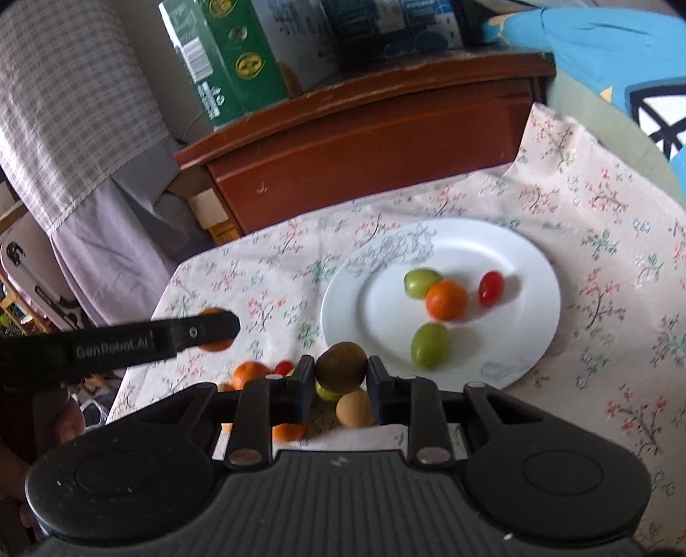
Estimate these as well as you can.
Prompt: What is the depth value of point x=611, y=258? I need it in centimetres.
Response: 21.7 centimetres

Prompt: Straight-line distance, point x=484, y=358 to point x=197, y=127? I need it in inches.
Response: 33.7 inches

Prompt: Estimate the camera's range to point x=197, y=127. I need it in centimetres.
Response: 72.2 centimetres

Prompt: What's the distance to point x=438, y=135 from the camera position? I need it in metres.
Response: 0.338 metres

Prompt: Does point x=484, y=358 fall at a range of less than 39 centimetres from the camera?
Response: yes

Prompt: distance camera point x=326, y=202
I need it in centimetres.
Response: 41.8 centimetres

